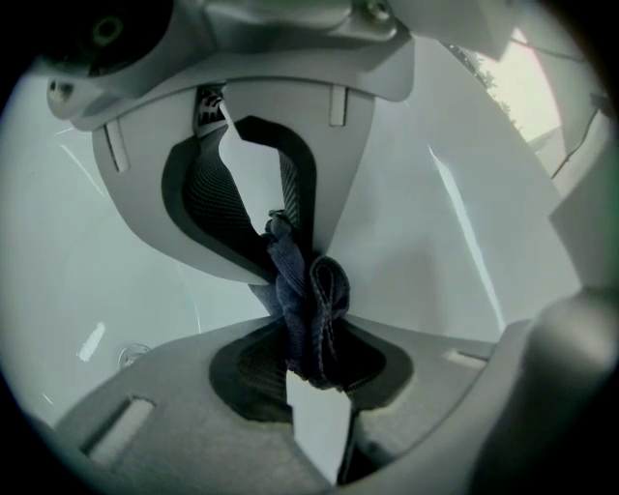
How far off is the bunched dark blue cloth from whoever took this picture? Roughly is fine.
0.08 m

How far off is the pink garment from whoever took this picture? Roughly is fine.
This photo doesn't show any pink garment.

